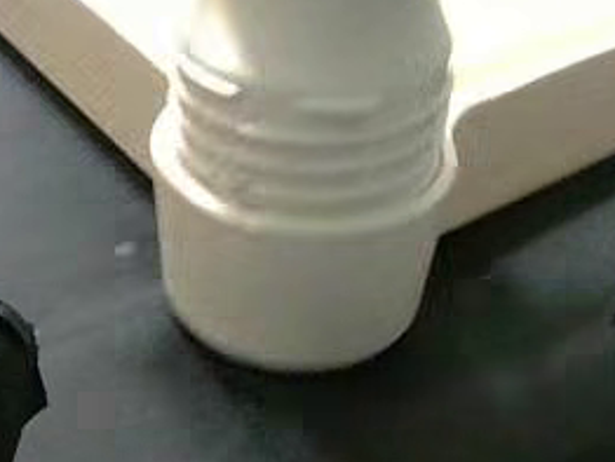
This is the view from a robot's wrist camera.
Under 2 inches from the camera, pixel (240, 73)?
No.

From the camera, how far is pixel (388, 435)?
5.9 inches, roughly.

Report the depth difference of pixel (458, 282) with respect to pixel (423, 109).
Roughly 1.9 inches.

What distance separates pixel (430, 99) from the camera?
About 5.1 inches.

need distance pixel (430, 99) to pixel (388, 435)
2.1 inches

